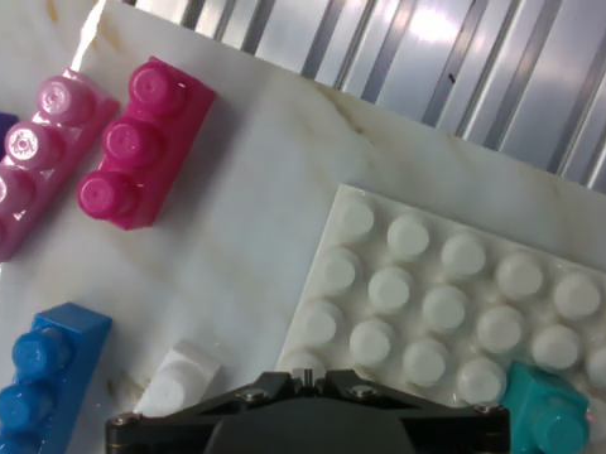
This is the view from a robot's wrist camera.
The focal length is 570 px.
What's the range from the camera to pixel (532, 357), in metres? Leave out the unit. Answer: 0.321
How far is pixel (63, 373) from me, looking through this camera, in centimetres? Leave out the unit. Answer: 33.2
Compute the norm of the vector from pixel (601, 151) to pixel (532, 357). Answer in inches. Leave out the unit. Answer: 5.2
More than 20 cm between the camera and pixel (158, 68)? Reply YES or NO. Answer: YES
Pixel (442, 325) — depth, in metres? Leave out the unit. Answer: 0.316
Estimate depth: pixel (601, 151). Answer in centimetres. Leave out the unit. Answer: 34.2
